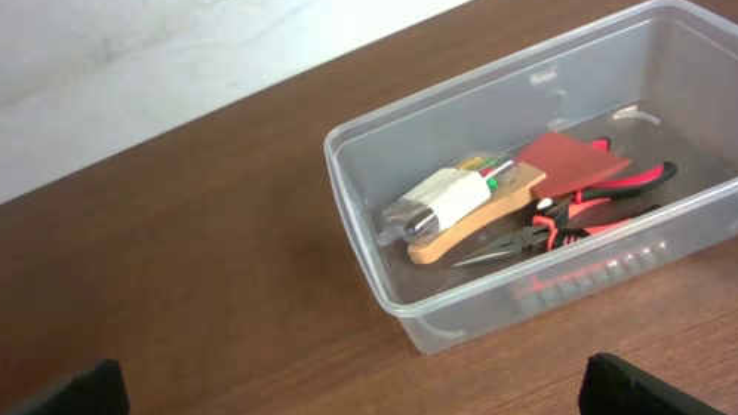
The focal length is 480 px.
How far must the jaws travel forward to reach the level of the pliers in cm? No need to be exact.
27
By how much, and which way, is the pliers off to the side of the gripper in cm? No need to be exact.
15 right
